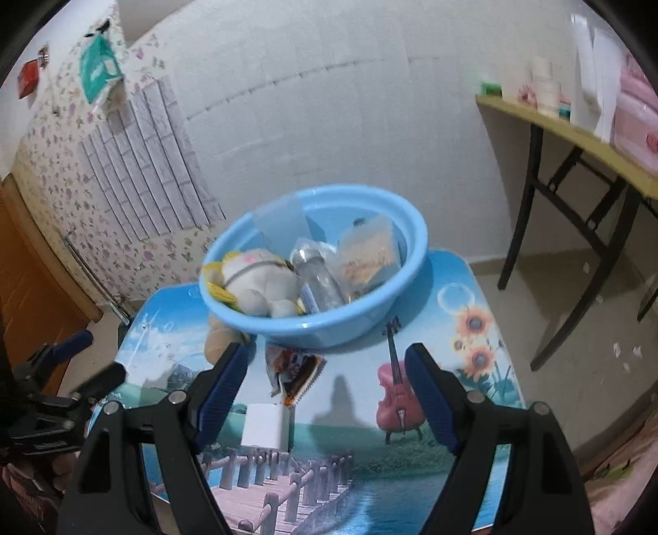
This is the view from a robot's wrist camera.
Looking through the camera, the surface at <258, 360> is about 27.2 cm away.
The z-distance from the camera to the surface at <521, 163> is 59.6 cm.
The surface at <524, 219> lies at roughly 62.4 cm from the camera.
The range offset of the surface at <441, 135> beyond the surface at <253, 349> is 31.3 cm.
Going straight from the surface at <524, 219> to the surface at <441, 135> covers 38.6 cm.
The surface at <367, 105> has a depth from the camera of 56.6 cm.
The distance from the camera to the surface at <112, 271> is 109.8 cm.
